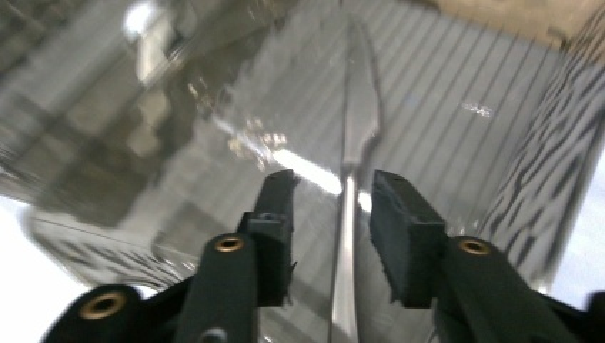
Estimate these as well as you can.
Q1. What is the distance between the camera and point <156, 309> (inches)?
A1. I'd estimate 2.4 inches.

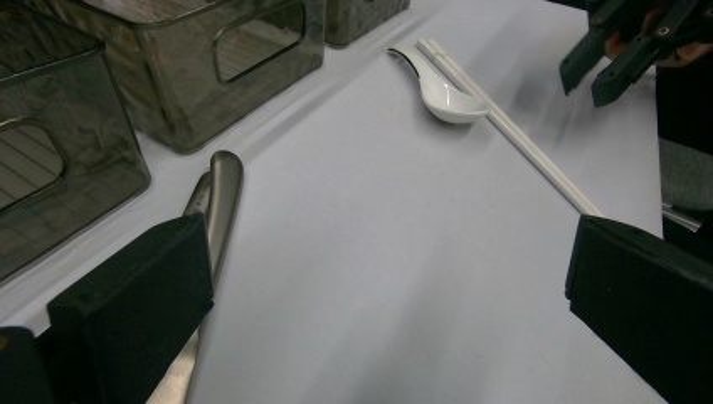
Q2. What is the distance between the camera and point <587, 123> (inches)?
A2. I'd estimate 11.3 inches.

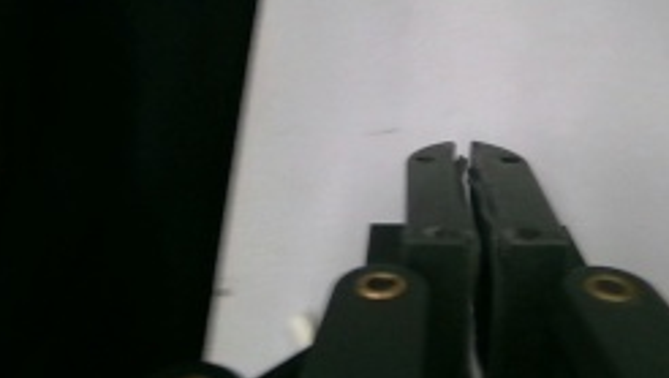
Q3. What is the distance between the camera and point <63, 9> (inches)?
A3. I'd estimate 7.4 inches.

